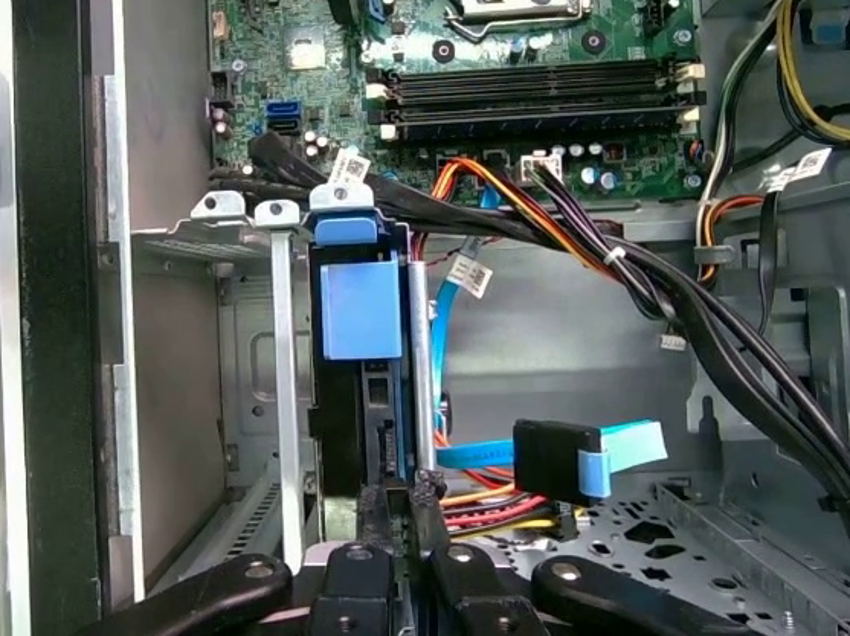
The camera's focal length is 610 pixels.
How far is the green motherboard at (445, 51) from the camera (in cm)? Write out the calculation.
Real size ≈ 24.3 cm
Endpoints: (211, 51), (695, 51)
Apparent size = 695 - 211 = 484 px
Depth = focal length * real size / apparent size = 610 * 24.3 / 484 = 30.6 cm
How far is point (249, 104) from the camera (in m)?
0.309
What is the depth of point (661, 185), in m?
0.299
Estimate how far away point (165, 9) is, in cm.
25.5
